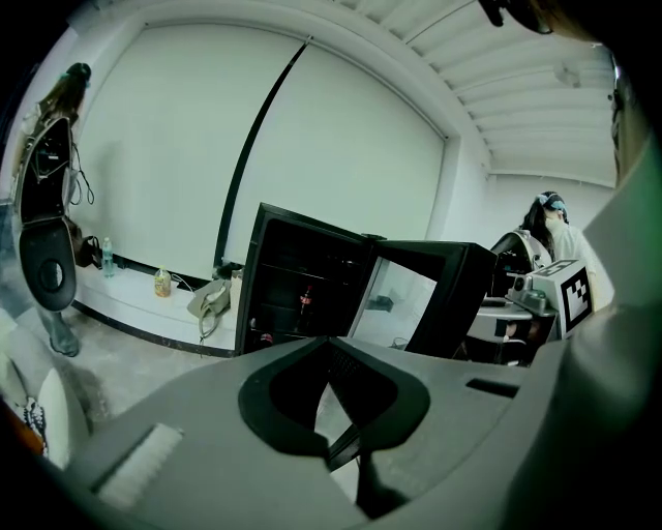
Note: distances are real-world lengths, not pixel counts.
<question>How far is the spot at column 428, row 171 from the spot at column 323, row 190? No need to be exact. Reply in plain English.</question>
<answer>From the spot at column 428, row 171 to the spot at column 323, row 190 it is 1.15 m.</answer>
<question>Point to the fridge, then give the depth in metres. If it isn't there, say "none".</question>
<answer>column 294, row 296, 0.77 m</answer>
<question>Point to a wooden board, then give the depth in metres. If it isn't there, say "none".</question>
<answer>none</answer>
